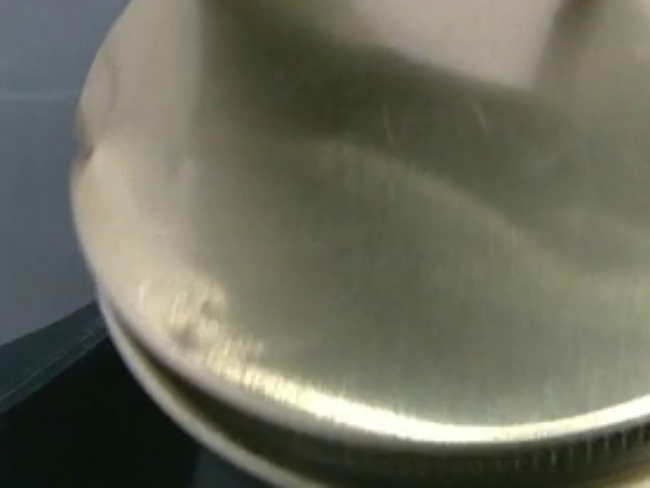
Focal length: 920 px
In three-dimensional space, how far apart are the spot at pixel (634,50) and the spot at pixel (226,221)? 42 millimetres
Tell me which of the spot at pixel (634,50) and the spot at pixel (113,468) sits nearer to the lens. the spot at pixel (634,50)
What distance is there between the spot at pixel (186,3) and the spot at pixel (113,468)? 56 millimetres
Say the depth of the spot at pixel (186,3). 102 millimetres
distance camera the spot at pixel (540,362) 70 millimetres
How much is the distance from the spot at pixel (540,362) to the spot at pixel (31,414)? 53 millimetres
